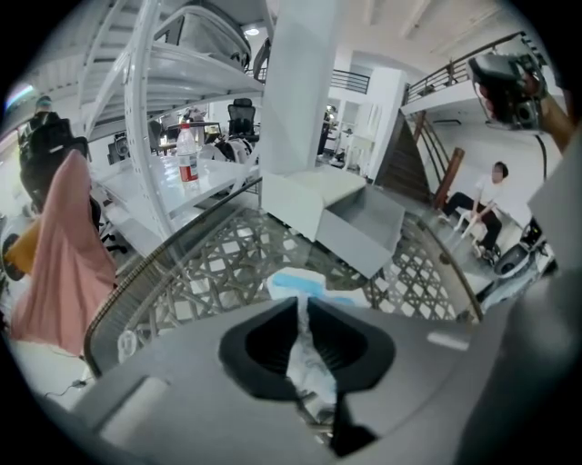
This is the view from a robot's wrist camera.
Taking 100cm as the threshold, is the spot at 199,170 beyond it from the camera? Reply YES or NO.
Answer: NO
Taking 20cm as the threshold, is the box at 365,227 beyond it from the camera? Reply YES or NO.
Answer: YES
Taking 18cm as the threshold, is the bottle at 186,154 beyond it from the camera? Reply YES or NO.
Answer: YES
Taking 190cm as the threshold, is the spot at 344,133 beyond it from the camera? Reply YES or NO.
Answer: YES
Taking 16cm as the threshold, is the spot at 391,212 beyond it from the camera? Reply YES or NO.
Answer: YES
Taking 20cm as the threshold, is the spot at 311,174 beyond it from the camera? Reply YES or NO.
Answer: YES
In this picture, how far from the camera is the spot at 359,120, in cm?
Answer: 249.8
